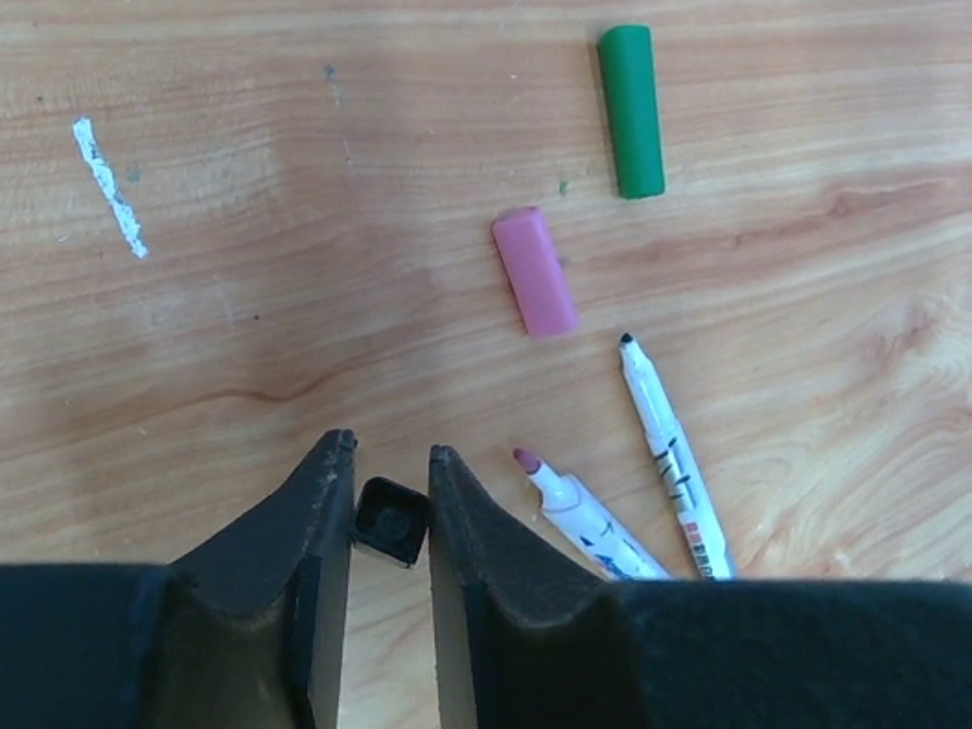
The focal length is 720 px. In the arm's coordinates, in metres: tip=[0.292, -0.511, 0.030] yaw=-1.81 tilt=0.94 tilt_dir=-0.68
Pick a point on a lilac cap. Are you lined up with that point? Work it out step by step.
Lilac cap: at (520, 232)
Going straight down, the gripper lands at: (361, 448)
Error right in the picture ≈ 0.035 m
Error up in the picture ≈ 0.050 m
Picture right, in the arm's axes = (cos(yaw), sin(yaw)) = (cos(-1.81), sin(-1.81)) = (-0.237, -0.972)
Picture up, in the arm's axes = (-sin(yaw), cos(yaw)) = (0.972, -0.237)
Move = error right * picture right + error up * picture up = 0.035 * (-0.237, -0.972) + 0.050 * (0.972, -0.237) = (0.040, -0.046) m
Goal = tip + move = (0.292, -0.511) + (0.040, -0.046) = (0.332, -0.557) m
Length of the move = sqrt(0.040^2 + (-0.046)^2) = 0.061 m
Lined up (within 0.02 m)? 0.061 >= 0.02, so no
